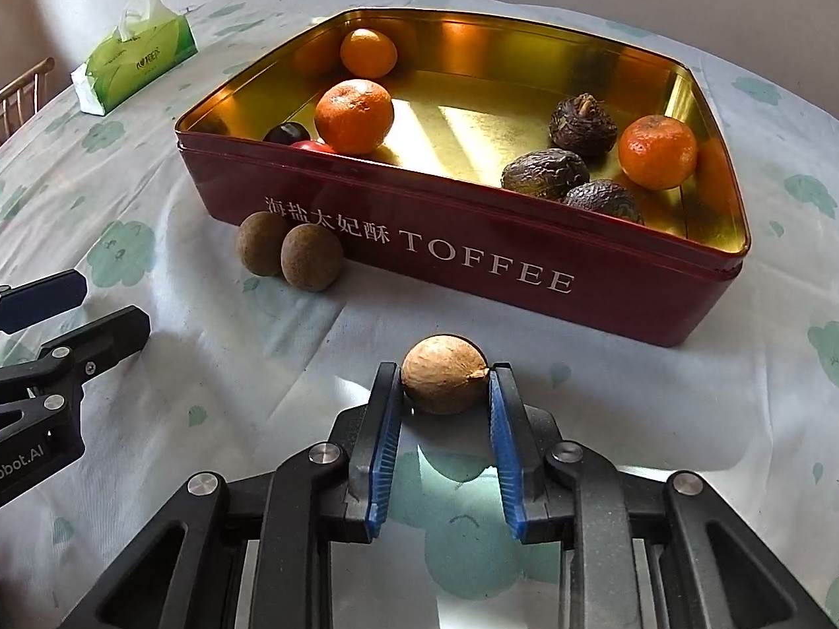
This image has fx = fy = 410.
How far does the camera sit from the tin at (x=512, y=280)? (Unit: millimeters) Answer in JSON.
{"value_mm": 137}

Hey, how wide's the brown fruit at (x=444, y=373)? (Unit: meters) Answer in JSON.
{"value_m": 0.024}

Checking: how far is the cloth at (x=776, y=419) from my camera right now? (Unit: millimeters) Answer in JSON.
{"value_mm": 112}

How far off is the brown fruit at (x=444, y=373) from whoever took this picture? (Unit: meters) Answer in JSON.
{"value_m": 0.110}

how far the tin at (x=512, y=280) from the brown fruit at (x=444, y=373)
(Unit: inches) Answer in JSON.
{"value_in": 1.7}

